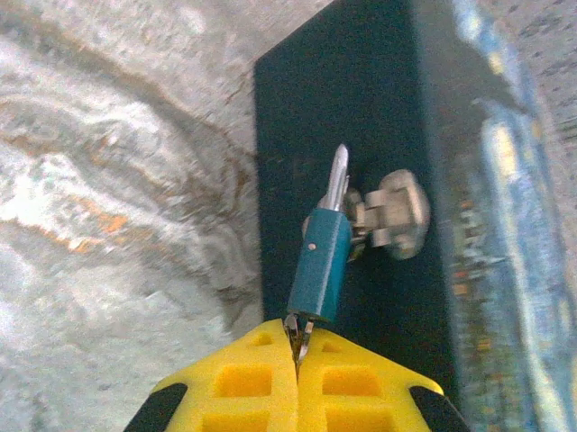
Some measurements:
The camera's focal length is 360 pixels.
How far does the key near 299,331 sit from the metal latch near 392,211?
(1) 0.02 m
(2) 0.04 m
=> (2)
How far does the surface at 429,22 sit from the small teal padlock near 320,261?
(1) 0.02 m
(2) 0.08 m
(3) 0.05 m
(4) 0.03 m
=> (2)
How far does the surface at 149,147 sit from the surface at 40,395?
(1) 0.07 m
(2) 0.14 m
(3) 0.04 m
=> (1)
